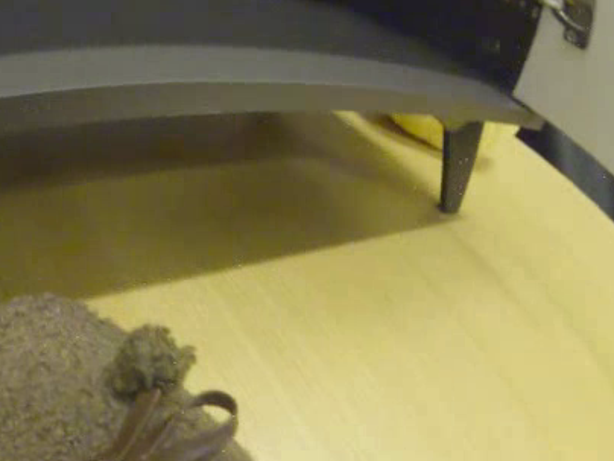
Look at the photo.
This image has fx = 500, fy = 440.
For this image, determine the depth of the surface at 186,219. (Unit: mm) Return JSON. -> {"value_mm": 270}
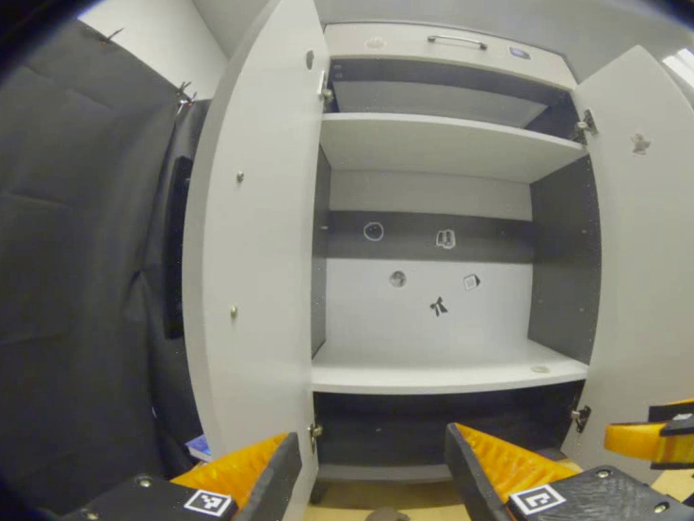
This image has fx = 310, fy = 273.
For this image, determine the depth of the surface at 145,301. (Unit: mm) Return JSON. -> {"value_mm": 708}
